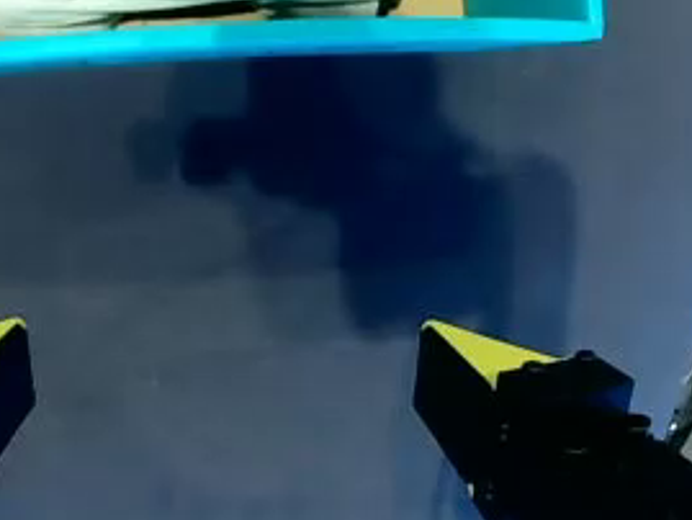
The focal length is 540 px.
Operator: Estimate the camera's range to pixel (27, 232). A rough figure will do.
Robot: I'd say 32 centimetres.
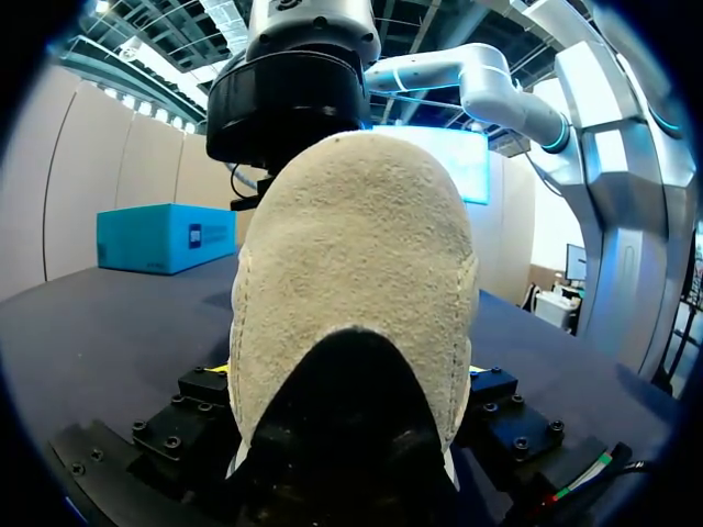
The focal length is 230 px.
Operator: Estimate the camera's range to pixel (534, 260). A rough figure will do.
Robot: I'd say 236 centimetres.
